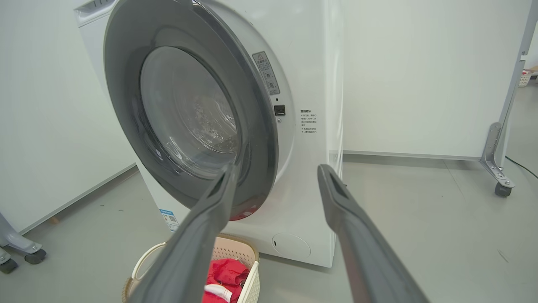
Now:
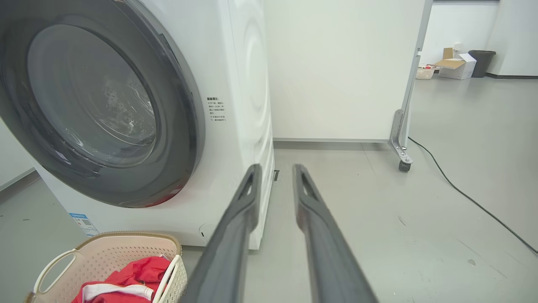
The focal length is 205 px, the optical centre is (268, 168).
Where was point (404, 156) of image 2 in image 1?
[503, 178]
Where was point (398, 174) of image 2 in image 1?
[495, 198]
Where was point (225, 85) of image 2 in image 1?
[321, 97]
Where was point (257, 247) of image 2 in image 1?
[329, 265]
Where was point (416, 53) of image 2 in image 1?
[519, 57]
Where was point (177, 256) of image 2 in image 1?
[256, 262]
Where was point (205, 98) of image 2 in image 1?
[298, 111]
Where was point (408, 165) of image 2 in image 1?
[508, 189]
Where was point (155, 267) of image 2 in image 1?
[232, 269]
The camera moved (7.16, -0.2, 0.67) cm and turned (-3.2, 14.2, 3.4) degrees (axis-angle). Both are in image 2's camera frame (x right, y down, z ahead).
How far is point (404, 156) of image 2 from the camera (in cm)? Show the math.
Same point in image 1: (503, 178)
Lens distortion: too large to triangulate
Estimated depth ≈ 94.6 cm
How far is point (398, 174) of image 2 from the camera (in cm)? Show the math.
Same point in image 1: (495, 198)
Lens distortion: too large to triangulate
Estimated depth ≈ 93.3 cm
